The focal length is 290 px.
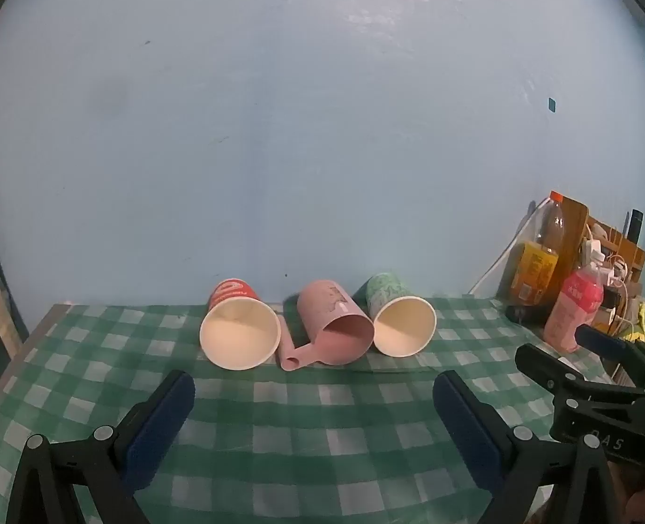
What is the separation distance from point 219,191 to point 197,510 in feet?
1.186

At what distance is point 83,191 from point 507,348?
27.79 inches

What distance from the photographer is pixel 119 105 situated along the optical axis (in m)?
0.273

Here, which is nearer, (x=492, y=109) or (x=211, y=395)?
(x=211, y=395)

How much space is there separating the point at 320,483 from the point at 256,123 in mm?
404

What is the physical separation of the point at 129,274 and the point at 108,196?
0.403 feet

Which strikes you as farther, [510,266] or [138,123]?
[510,266]

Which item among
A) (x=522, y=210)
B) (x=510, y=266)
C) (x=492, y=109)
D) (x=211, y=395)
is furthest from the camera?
(x=510, y=266)

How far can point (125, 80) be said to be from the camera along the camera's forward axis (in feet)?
0.857

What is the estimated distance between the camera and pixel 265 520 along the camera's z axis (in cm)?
14.8

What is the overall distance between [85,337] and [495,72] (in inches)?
30.89

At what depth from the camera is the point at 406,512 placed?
16.3cm

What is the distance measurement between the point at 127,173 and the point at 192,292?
0.204m

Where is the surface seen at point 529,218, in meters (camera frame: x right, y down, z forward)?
(0.459, -0.108, 0.516)

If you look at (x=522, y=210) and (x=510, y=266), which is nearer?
(x=522, y=210)

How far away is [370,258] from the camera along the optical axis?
0.460m

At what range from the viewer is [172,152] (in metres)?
0.323

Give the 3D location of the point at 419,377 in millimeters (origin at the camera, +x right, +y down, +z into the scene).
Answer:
(123, 143, 328)

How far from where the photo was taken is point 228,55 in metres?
0.290

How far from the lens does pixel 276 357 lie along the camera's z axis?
0.332 metres

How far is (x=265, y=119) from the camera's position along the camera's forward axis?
0.339 metres

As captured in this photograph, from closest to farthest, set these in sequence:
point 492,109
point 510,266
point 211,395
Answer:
point 211,395 < point 492,109 < point 510,266

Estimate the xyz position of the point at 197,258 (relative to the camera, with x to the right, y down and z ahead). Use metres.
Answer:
(-0.179, -0.007, 0.388)
